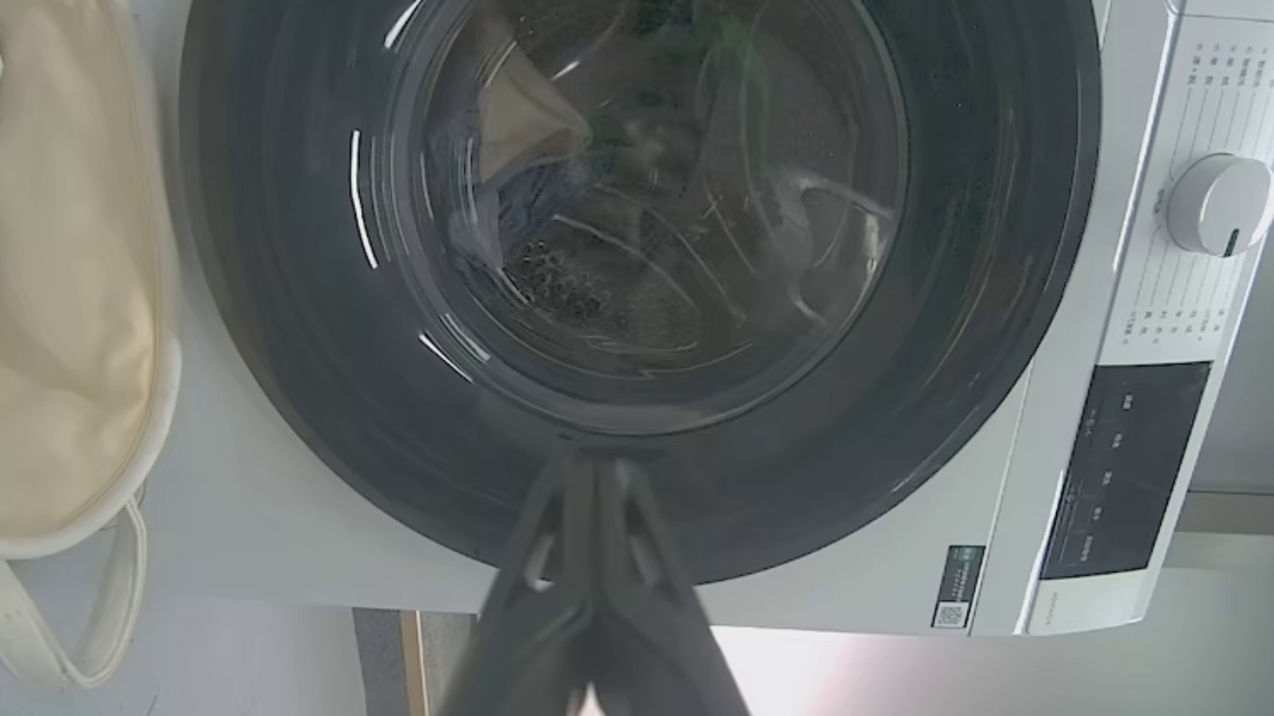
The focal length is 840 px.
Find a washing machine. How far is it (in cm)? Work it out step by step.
Location: (884, 190)
Edges: (177, 166), (1268, 222)
Size in the image = sqrt((1268 - 177)^2 + (222 - 166)^2) = 1092 px
Physical size ≈ 60.6 cm
Depth = focal length * physical size / size in the image = 840 * 60.6 / 1092 = 46.6 cm
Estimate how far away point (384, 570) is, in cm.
58.2
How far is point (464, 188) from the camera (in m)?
0.57
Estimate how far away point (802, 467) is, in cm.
51.5
